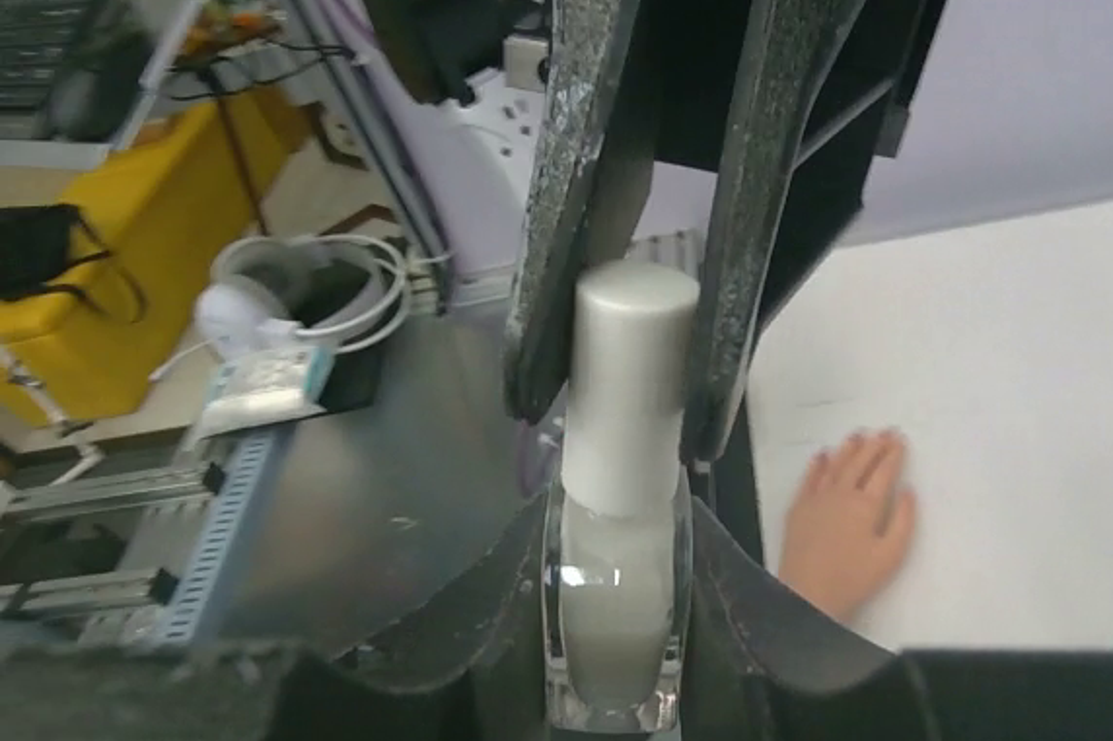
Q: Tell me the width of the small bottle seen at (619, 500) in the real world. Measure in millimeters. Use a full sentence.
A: From the image, the width of the small bottle seen at (619, 500) is estimated at 21 millimeters.
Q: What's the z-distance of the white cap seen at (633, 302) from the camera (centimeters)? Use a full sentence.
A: The z-distance from the camera to the white cap seen at (633, 302) is 9.1 centimeters.
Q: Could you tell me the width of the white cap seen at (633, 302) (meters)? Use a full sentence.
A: In reality, the white cap seen at (633, 302) is 0.015 meters wide.
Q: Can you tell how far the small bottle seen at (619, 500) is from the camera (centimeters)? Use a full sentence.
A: The small bottle seen at (619, 500) appears at a camera distance of 10.3 centimeters.
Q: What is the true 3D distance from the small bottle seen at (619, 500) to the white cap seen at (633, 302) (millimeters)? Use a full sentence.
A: The white cap seen at (633, 302) lies at a distance from the small bottle seen at (619, 500) of about 28 millimeters.
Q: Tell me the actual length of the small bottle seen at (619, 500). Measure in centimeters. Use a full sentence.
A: The physical length of the small bottle seen at (619, 500) comes to roughly 6.9 centimeters.
